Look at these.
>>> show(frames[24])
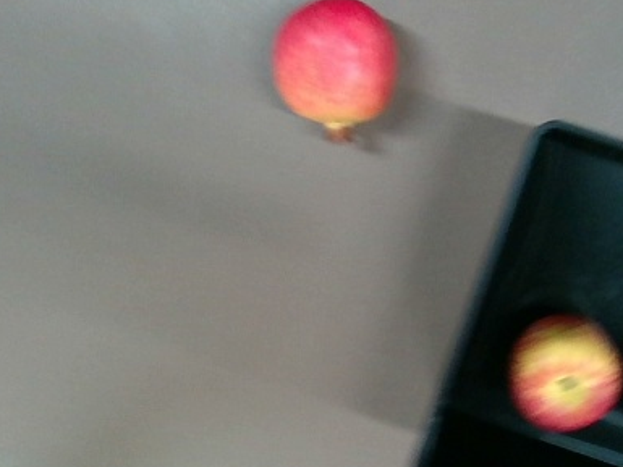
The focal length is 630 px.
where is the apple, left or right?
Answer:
Right.
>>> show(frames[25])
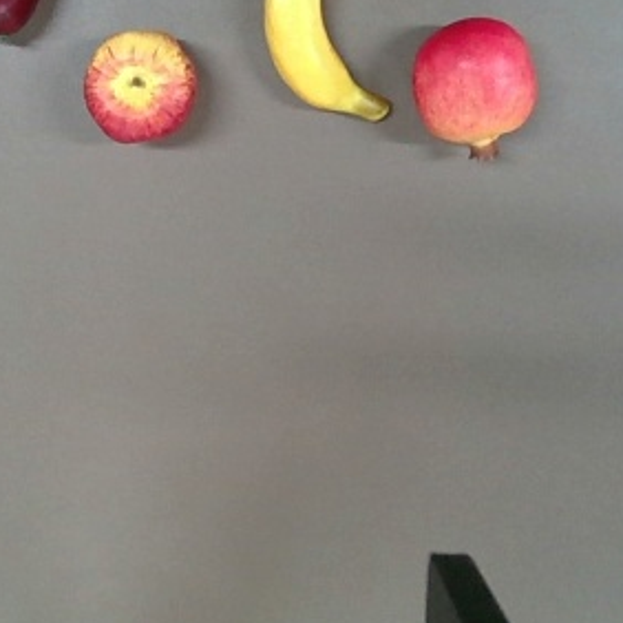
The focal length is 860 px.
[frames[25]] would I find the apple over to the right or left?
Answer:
Left.
